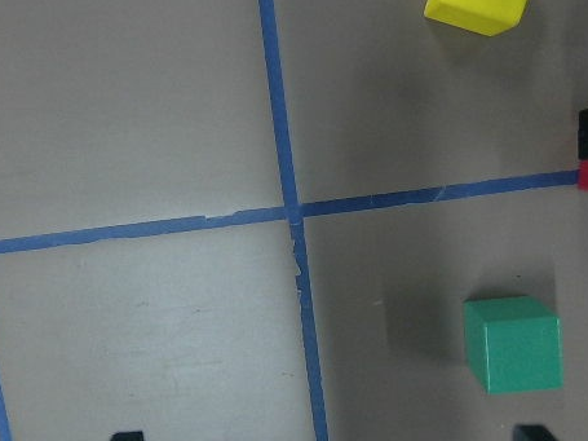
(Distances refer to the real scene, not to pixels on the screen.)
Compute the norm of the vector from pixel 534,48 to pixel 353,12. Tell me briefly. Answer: Just about 12.4 cm.
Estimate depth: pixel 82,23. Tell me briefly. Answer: Somewhere near 40.3 cm.
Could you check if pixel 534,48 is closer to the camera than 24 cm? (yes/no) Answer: No.
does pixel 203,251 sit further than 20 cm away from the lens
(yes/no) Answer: Yes.
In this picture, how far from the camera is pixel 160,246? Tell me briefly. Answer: Its depth is about 42.7 cm.
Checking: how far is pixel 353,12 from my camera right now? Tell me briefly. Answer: Approximately 40.1 cm.
